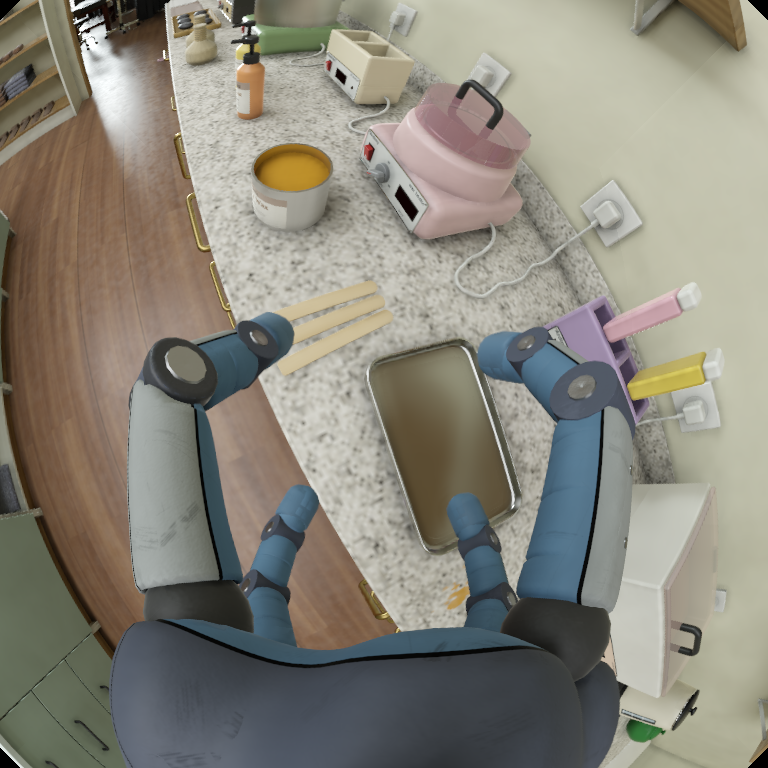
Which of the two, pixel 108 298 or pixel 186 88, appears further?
pixel 108 298

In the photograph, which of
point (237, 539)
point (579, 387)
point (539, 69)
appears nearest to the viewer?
point (579, 387)

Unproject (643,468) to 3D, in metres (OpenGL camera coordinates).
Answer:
(0.530, -0.173, -0.484)

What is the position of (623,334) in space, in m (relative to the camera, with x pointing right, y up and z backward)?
(0.281, 0.058, -0.298)

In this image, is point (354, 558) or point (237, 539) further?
point (237, 539)

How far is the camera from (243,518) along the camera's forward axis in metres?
1.023

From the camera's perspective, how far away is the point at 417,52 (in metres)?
0.463

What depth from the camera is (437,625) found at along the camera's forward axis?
32.0cm

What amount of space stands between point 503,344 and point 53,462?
163.7cm

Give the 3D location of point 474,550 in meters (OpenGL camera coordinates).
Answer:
(0.041, -0.076, -0.129)

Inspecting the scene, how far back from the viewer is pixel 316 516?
1.101 metres

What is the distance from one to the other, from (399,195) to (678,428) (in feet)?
2.003

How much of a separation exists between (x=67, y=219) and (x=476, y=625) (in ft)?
7.270

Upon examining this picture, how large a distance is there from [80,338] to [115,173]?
3.453 feet

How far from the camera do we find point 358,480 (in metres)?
0.335

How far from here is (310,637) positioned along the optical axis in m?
0.977

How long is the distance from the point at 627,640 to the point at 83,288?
6.784 feet

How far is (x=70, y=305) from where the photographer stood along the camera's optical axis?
930mm

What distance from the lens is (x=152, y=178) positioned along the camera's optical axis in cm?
114.5

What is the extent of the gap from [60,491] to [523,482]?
64.09 inches

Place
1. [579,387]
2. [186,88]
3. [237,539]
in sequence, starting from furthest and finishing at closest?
1. [237,539]
2. [186,88]
3. [579,387]

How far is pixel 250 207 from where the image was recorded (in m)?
0.362

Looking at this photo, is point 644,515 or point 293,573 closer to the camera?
point 644,515
